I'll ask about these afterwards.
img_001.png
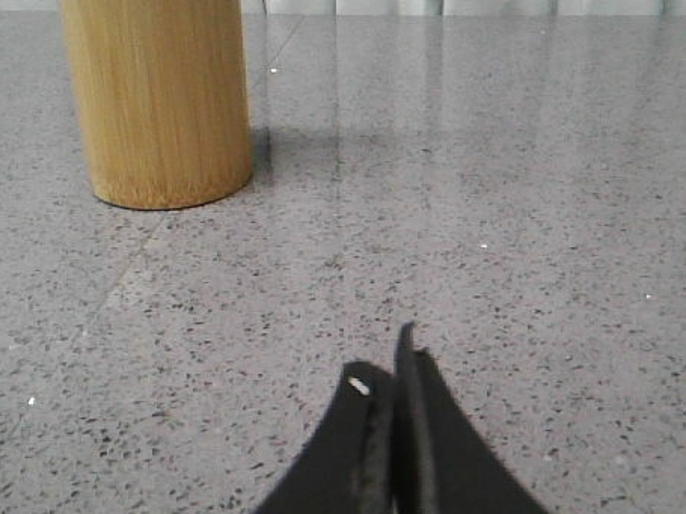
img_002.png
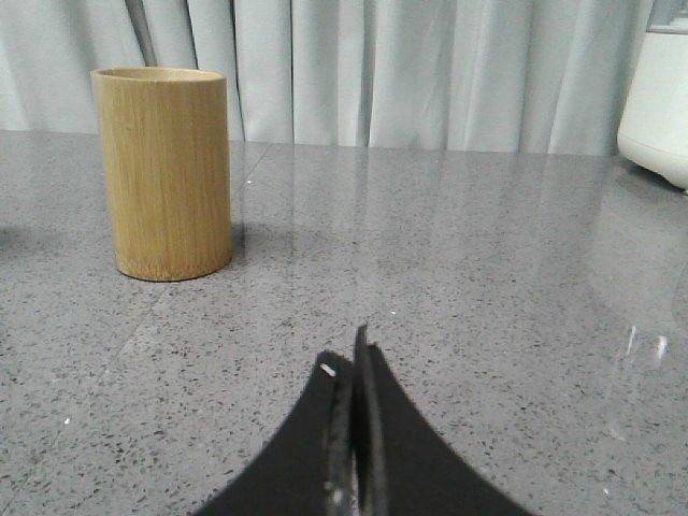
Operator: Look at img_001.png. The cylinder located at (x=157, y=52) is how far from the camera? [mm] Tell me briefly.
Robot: Close to 320 mm.
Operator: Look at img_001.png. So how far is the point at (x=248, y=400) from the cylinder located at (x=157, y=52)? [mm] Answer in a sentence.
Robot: It's about 164 mm.
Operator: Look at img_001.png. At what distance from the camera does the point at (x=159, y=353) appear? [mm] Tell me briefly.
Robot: Maybe 262 mm.
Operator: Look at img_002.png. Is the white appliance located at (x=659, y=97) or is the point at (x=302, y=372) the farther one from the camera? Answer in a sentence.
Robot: That would be the white appliance located at (x=659, y=97).
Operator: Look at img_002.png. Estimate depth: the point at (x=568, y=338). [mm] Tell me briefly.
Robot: Depth: 311 mm.
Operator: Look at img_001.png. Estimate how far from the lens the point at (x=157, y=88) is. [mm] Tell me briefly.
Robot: Estimated at 328 mm.
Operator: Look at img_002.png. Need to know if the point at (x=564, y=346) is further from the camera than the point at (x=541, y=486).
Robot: Yes
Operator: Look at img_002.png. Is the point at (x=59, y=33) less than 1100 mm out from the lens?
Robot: Yes
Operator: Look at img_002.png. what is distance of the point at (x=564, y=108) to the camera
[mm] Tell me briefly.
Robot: Approximately 734 mm.
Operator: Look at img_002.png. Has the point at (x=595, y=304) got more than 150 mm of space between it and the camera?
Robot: Yes
